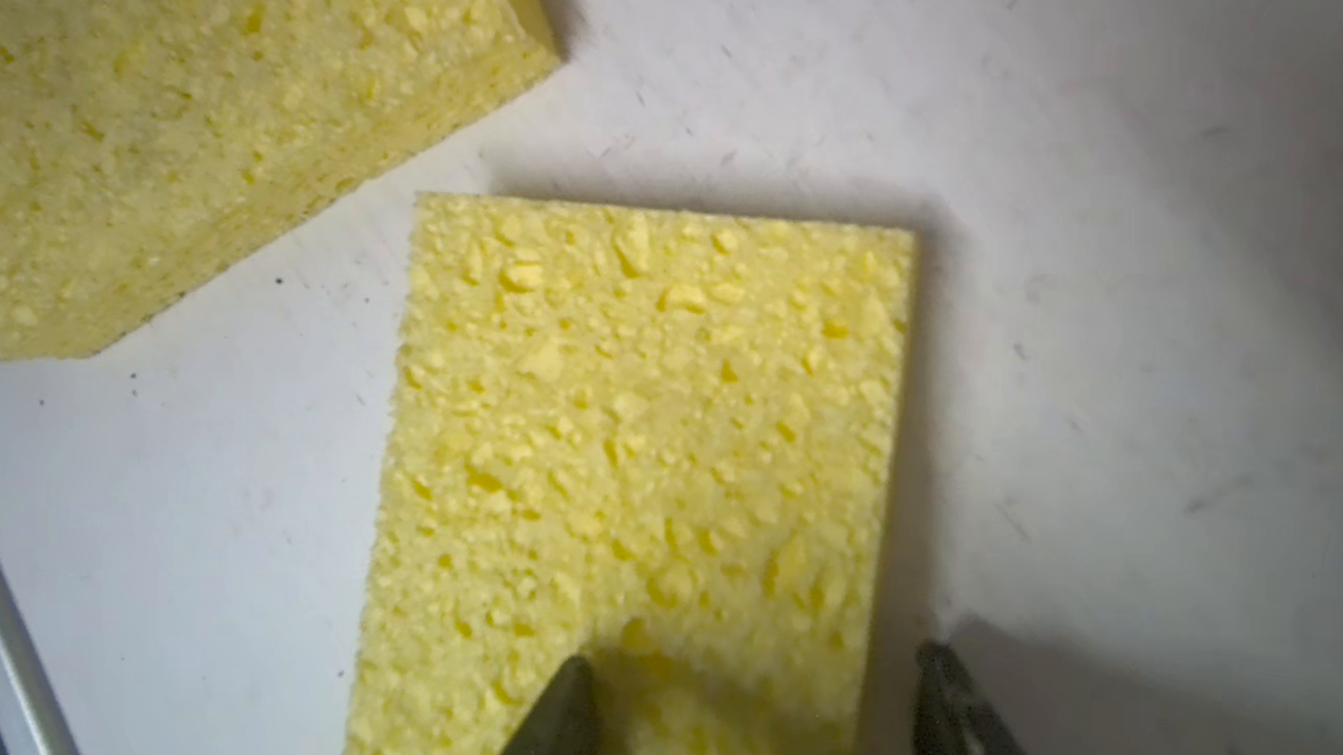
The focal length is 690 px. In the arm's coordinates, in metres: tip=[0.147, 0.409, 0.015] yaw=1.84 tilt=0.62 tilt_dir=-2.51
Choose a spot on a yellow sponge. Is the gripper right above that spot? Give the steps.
Yellow sponge: at (256, 8)
Where the gripper would land: (759, 686)
Gap right in the picture: about -0.086 m
Gap up in the picture: about 0.096 m
Picture right, in the arm's axes = (cos(yaw), sin(yaw)) = (cos(1.84), sin(1.84)) = (-0.266, 0.964)
Picture up, in the arm's axes = (-sin(yaw), cos(yaw)) = (-0.964, -0.266)
Move = gap right * picture right + gap up * picture up = -0.086 * (-0.266, 0.964) + 0.096 * (-0.964, -0.266) = (-0.070, -0.108) m
Goal = tip + move = (0.147, 0.409) + (-0.070, -0.108) = (0.077, 0.301) m
Distance to move = sqrt((-0.070)^2 + (-0.108)^2) = 0.129 m
Lined up (within 0.02 m)? 0.129 >= 0.02, so no
